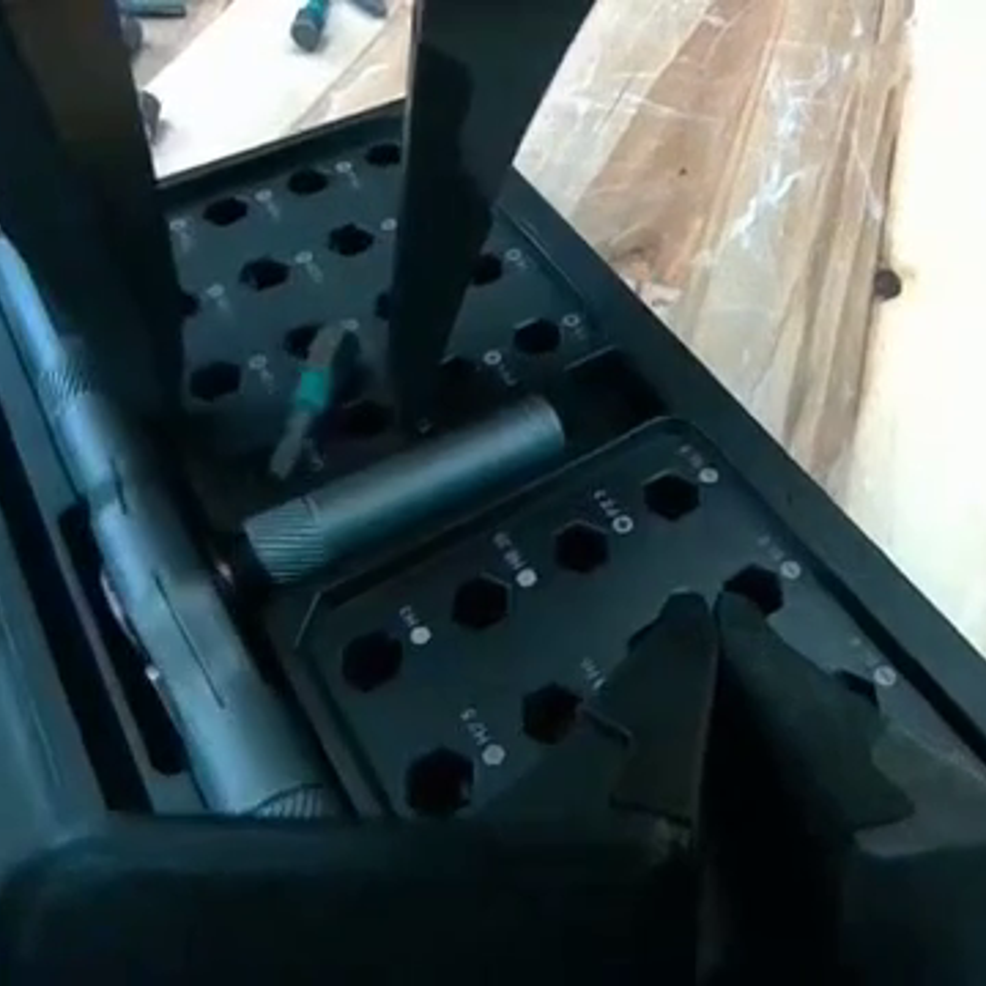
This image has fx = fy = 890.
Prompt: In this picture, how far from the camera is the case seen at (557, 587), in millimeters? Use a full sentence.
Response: From the viewpoint of this photo, the case seen at (557, 587) is 114 millimeters away.

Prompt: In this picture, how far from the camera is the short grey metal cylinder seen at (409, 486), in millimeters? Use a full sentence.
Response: From the viewpoint of this photo, the short grey metal cylinder seen at (409, 486) is 117 millimeters away.

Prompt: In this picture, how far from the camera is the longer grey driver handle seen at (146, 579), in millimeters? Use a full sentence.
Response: From the viewpoint of this photo, the longer grey driver handle seen at (146, 579) is 109 millimeters away.

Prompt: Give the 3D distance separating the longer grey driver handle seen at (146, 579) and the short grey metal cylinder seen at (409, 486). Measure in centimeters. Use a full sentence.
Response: The longer grey driver handle seen at (146, 579) and the short grey metal cylinder seen at (409, 486) are 3.4 centimeters apart.

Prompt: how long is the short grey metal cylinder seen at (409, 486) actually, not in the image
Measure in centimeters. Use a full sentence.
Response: Lengthwise, the short grey metal cylinder seen at (409, 486) comes in at around 4.4 centimeters.

